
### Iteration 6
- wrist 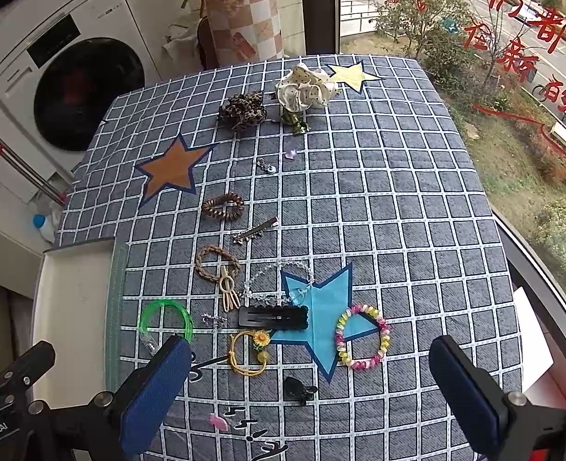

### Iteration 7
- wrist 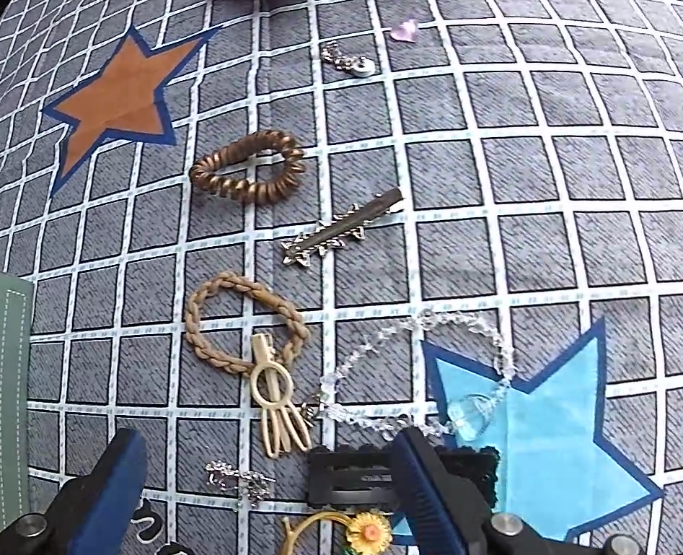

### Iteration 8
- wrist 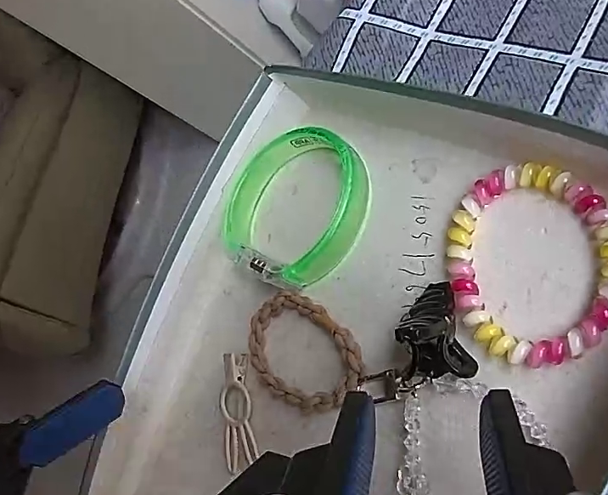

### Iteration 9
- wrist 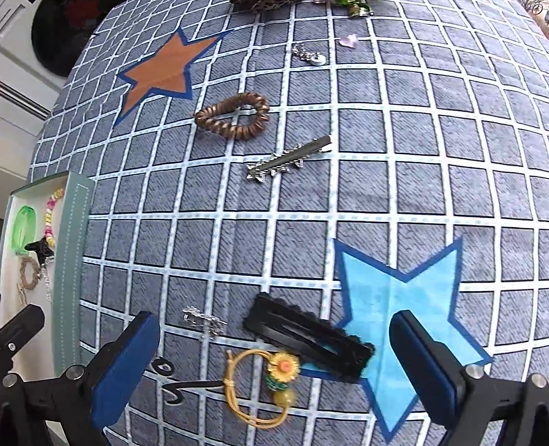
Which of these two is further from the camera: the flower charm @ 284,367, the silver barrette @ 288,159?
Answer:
the silver barrette
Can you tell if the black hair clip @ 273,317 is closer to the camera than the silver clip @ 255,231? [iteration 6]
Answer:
yep
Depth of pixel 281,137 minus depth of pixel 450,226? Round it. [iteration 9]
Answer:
roughly 5 centimetres
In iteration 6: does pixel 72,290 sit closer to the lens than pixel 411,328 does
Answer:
nope
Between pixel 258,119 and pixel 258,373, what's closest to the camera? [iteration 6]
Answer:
pixel 258,373
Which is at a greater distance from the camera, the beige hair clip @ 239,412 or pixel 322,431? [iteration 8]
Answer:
the beige hair clip @ 239,412
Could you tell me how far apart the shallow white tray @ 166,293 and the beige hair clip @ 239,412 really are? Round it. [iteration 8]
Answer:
roughly 7 centimetres
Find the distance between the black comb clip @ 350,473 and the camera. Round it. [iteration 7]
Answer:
roughly 17 centimetres
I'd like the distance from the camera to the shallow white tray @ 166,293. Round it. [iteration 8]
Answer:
roughly 25 centimetres
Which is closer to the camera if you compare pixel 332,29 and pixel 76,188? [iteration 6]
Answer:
pixel 76,188
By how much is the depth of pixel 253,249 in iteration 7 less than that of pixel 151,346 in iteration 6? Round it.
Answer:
10 centimetres
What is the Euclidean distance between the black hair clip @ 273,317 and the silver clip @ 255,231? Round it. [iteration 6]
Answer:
roughly 11 centimetres
